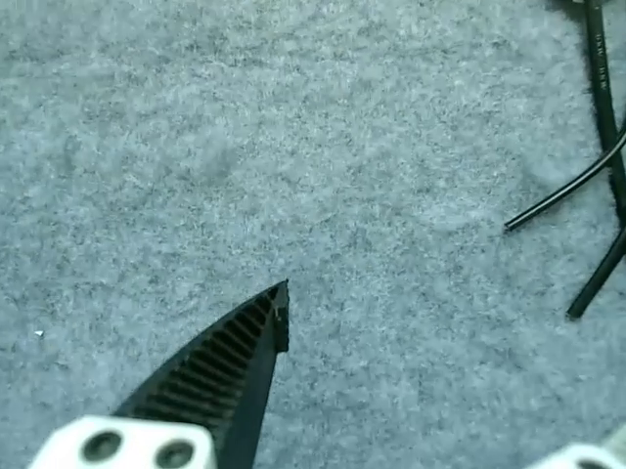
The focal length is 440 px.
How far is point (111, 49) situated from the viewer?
16.9 cm

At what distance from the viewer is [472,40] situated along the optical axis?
161mm

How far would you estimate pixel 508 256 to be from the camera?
0.517ft

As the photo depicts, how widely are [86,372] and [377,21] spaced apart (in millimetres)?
169

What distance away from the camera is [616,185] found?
15.5 cm

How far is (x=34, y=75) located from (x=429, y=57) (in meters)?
0.150

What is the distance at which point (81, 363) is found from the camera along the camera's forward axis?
16.5 cm

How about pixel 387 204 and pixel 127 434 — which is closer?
pixel 127 434

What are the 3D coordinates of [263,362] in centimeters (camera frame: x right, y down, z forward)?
(-1.2, 3.1, 10.7)

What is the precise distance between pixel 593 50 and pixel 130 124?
16.9cm

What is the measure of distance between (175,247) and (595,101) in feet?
0.525

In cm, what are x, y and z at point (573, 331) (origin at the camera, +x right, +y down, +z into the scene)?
(9.2, 3.4, 15.6)

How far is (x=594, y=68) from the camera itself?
155mm

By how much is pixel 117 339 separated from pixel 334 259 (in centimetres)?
8.5

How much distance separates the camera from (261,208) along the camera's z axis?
0.163m

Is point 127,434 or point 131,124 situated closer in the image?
point 127,434

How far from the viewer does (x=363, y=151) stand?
0.161 meters

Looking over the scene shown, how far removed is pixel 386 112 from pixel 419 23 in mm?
35

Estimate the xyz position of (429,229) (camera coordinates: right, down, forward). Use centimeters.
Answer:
(4.2, -0.2, 15.9)

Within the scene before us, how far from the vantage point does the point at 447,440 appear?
0.515ft
